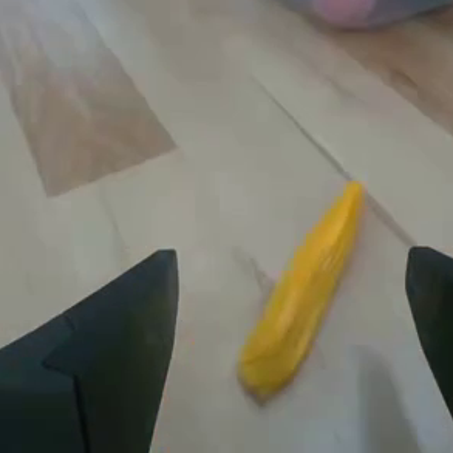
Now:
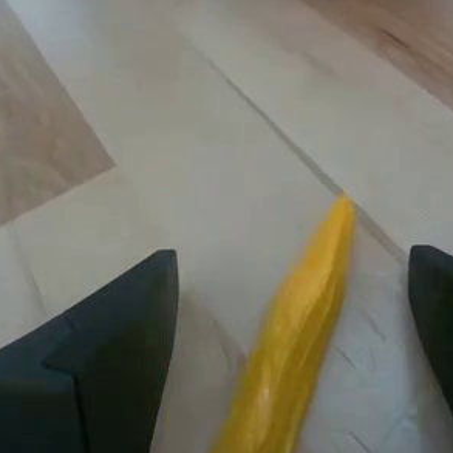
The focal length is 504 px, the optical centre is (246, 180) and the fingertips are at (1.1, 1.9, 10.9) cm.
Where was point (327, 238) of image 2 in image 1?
[342, 208]
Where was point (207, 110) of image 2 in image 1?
[252, 115]
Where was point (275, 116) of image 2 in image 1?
[306, 125]
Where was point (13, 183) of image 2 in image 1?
[98, 153]
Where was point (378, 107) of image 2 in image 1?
[390, 126]
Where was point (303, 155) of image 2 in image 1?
[327, 153]
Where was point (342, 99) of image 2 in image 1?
[361, 118]
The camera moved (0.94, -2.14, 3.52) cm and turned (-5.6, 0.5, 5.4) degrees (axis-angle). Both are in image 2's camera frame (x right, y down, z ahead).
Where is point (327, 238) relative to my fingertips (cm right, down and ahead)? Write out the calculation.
Same point in image 1: (342, 208)
Lens distortion: small
Without the rotation = (342, 208) rotated by (5.6, -0.5, -5.4) degrees = (337, 150)
Disparity in y = 150 - 238 = -88 px
Pixels from centre = 150 - 180 = -30 px
Depth = (focal length * move down - pixels from centre * move ahead) / disparity = (504 * (-2.14) - (-30) * 3.52) / (-88) = (-1078.56 - (-105.6)) / (-88) = -972.96 / (-88) = 11.1 cm
Right of the camera = (x - centre x) * depth / focal length = (327 - 246) * 11.1 / 504 = 1.8 cm
Down from the camera = (y - centre y) * depth / focal length = (238 - 180) * 11.1 / 504 = 1.3 cm
From the fingertips = (right, down, depth) - fingertips = (1.8, 1.3, 11.1) - (1.1, 1.9, 10.9) = (0.7, -0.6, 0.2) cm
Between the fingers? yes
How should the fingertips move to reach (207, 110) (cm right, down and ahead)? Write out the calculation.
Same point in image 1: (252, 115)
Lens distortion: small
Without the rotation = (252, 115) rotated by (5.6, -0.5, -5.4) degrees = (239, 64)
Disparity in y = 64 - 110 = -46 px
Pixels from centre = 64 - 180 = -116 px
Depth = (focal length * move down - pixels from centre * move ahead) / disparity = (504 * (-2.14) - (-116) * 3.52) / (-46) = (-1078.56 - (-408.32)) / (-46) = -670.24 / (-46) = 14.6 cm
Right of the camera = (x - centre x) * depth / focal length = (207 - 246) * 14.6 / 504 = -1.1 cm
Down from the camera = (y - centre y) * depth / focal length = (110 - 180) * 14.6 / 504 = -2.0 cm
From the fingertips = (right, down, depth) - fingertips = (-1.1, -2.0, 14.6) - (1.1, 1.9, 10.9) = (-2.2, -3.9, 3.7) cm
Between the fingers? no
